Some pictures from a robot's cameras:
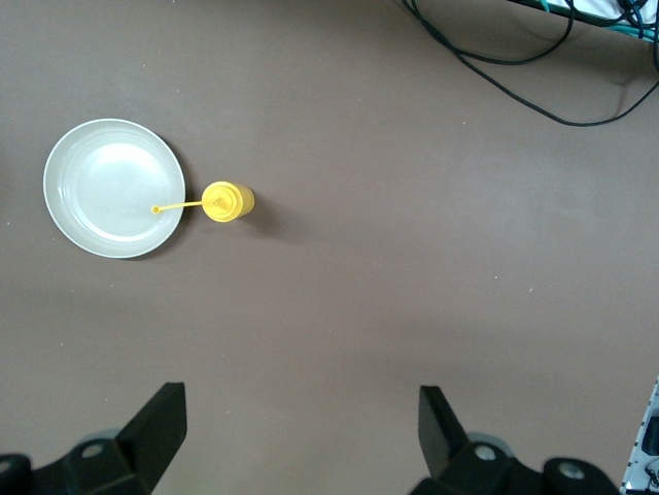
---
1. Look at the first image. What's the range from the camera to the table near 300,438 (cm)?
About 65.9 cm
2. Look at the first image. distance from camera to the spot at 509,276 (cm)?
About 64.7 cm
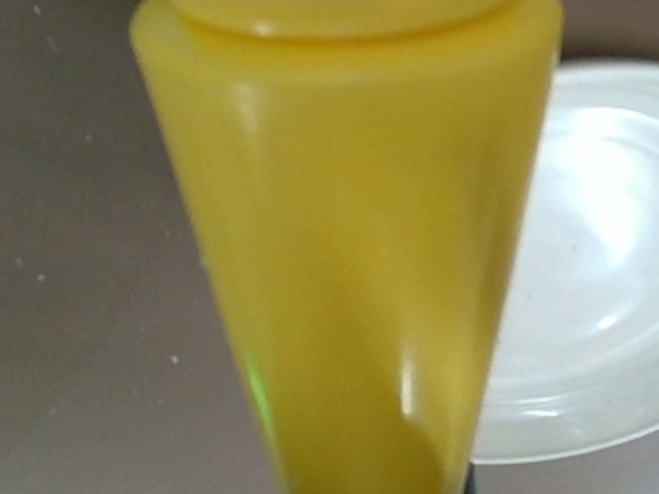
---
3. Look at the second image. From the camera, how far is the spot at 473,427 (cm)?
About 11.4 cm
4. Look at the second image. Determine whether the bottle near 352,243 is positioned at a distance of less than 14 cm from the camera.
Yes
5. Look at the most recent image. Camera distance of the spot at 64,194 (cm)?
About 25.5 cm
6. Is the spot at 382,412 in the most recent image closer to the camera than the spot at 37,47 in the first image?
Yes
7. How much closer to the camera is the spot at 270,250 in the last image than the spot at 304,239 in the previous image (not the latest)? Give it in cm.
52.6 cm
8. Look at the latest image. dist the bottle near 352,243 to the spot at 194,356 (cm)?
About 23.8 cm
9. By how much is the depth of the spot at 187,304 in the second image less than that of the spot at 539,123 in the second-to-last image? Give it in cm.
32.5 cm
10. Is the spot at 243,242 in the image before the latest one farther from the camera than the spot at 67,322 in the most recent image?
Yes
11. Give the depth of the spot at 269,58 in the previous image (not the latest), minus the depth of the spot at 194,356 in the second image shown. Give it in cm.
26.7 cm
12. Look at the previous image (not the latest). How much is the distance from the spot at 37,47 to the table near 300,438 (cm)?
About 71.0 cm
